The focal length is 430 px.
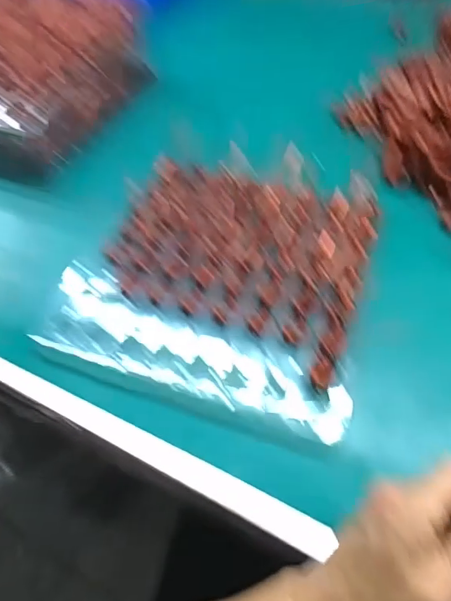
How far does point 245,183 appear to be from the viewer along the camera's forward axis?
0.493 metres

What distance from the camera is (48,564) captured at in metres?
0.947

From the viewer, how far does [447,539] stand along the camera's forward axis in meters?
0.236

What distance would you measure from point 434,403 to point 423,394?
0.011 meters

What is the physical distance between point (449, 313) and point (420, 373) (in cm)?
7.1

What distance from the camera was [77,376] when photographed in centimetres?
39.2

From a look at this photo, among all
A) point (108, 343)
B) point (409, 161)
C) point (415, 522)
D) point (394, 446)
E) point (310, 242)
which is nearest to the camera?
point (415, 522)

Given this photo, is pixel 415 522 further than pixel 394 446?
No

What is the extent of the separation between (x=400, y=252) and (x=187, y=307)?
0.744ft

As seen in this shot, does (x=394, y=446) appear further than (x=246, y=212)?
No

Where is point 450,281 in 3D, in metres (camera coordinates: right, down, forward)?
(0.222, -0.018, 0.428)

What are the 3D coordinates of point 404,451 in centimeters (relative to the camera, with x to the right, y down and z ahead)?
(14.0, 11.8, 34.1)

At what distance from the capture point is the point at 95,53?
1.905 feet

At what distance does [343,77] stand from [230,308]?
16.90 inches

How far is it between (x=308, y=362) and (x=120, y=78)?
1.611ft

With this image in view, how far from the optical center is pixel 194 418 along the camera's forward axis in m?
0.365

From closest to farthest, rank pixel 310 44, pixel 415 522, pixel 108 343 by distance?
1. pixel 415 522
2. pixel 108 343
3. pixel 310 44

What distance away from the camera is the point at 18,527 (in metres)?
0.963

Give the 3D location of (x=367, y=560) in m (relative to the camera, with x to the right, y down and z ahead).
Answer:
(0.076, 0.139, 0.231)

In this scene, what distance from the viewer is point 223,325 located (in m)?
0.403

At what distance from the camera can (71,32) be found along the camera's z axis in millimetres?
579

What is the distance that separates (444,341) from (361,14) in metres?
0.657
